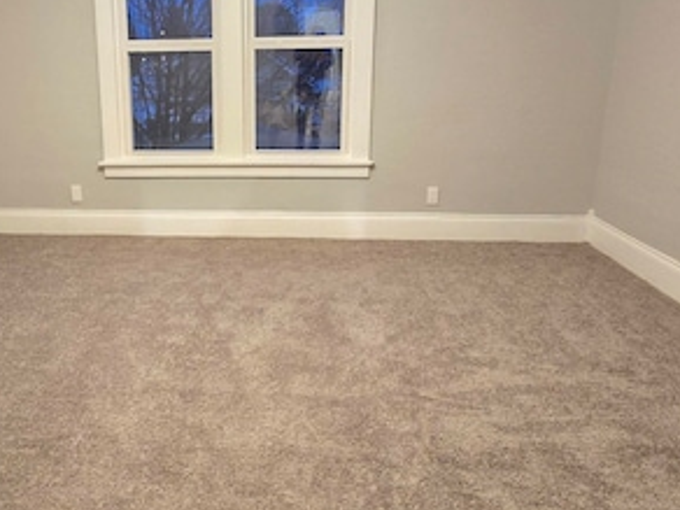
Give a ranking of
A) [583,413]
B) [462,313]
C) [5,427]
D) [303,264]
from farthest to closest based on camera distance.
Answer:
[303,264] → [462,313] → [583,413] → [5,427]

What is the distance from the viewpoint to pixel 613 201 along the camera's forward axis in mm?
3829

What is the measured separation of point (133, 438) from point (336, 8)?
2925 millimetres

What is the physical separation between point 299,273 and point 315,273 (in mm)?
92

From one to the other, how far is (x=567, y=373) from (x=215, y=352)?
1369 millimetres

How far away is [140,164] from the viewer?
12.1 feet

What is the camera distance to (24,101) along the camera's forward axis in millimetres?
3469

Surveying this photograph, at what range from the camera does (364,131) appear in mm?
3757

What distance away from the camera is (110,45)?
3434mm

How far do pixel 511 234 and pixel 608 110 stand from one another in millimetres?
934

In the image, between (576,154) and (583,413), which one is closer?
(583,413)

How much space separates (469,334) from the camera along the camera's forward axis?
108 inches

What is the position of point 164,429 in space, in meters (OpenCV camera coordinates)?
(-0.61, 0.57, 1.88)

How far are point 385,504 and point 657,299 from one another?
2.18 metres

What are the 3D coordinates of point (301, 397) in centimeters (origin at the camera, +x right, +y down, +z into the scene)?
(-17, 50, 215)

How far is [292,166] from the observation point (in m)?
3.77

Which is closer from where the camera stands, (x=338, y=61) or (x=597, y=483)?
(x=597, y=483)

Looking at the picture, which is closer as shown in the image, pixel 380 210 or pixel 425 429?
pixel 425 429

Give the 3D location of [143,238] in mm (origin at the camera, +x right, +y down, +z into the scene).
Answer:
(-1393, -124, 3769)

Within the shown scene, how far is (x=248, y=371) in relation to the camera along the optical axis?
2.27m

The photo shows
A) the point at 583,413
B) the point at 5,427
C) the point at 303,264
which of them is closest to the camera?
the point at 5,427

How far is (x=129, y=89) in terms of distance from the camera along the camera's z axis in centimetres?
363

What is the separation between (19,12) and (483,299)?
3.31 metres
